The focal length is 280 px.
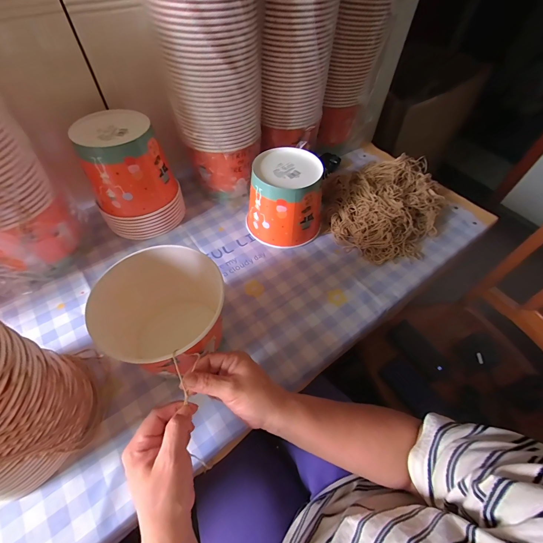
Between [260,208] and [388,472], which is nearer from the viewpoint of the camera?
[388,472]

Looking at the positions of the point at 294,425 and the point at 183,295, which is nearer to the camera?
the point at 294,425

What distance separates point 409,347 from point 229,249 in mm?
533

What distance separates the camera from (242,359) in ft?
1.10

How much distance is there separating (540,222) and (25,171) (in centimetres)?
279.6

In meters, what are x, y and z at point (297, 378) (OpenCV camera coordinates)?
(0.039, 0.161, 0.422)

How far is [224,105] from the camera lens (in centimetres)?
47.7

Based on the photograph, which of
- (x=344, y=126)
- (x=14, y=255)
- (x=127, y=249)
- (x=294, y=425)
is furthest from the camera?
(x=344, y=126)

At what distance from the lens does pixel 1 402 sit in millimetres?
255

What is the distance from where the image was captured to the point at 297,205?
0.50 metres

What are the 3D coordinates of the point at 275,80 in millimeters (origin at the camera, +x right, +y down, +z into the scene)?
(7, -362, 531)

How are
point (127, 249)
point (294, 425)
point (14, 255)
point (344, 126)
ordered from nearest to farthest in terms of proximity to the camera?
point (294, 425) → point (14, 255) → point (127, 249) → point (344, 126)

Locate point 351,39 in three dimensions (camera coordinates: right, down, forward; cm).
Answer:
(17.1, -49.8, 60.1)

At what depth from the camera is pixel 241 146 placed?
0.55m

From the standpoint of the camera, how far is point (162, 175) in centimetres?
52.8

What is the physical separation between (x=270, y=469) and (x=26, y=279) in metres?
0.52

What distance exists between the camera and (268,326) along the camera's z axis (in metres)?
0.47

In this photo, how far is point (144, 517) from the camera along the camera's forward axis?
252mm

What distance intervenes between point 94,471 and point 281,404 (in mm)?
254

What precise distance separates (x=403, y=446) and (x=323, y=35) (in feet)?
2.12

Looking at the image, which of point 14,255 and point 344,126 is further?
point 344,126

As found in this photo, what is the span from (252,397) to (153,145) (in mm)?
446

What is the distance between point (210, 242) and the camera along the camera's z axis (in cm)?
58.2
